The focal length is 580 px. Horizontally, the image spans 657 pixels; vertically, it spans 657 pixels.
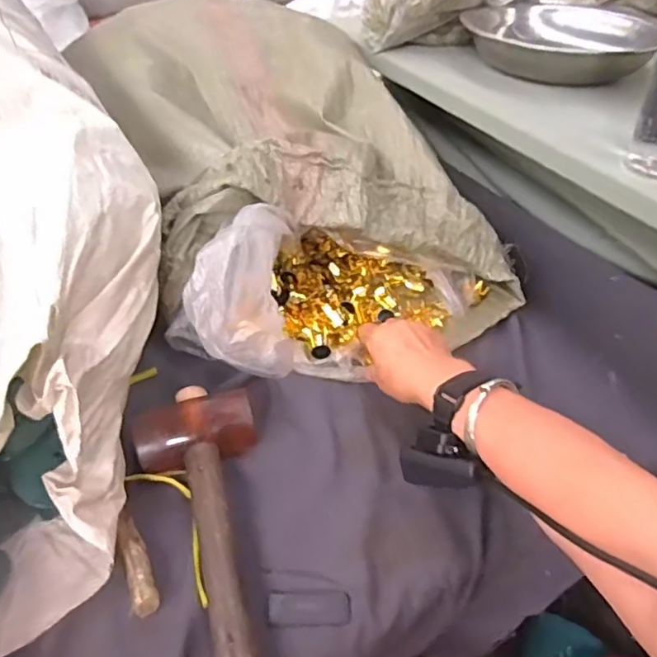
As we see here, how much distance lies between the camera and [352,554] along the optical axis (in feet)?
1.456

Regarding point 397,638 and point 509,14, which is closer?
point 397,638

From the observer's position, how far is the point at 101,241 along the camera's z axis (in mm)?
452

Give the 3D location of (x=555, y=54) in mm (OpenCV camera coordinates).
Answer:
(266, -320, 674)

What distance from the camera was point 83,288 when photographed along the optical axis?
1.457 feet

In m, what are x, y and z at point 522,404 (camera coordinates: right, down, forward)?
(0.136, 0.054, 0.401)

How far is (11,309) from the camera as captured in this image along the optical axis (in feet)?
1.334

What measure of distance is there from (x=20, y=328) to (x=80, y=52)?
0.533 m

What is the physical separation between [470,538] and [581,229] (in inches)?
19.41

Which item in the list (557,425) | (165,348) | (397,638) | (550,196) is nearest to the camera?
(557,425)

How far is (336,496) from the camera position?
1.602 feet

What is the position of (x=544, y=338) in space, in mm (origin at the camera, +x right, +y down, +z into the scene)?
(233, 11, 616)

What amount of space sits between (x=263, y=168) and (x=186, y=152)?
5.11 inches

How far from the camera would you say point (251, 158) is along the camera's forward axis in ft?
1.959

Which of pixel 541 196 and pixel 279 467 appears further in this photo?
pixel 541 196

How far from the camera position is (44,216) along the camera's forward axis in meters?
0.420

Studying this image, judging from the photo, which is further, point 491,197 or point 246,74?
point 491,197

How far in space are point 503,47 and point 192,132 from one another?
1.282 ft

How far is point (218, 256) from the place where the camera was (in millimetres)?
453

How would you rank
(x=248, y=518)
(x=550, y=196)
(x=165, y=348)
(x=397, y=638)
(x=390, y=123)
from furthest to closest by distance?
(x=550, y=196) → (x=390, y=123) → (x=165, y=348) → (x=248, y=518) → (x=397, y=638)

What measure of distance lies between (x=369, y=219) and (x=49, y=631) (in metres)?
0.459

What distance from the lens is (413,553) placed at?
436mm

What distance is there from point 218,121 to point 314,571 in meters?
0.578
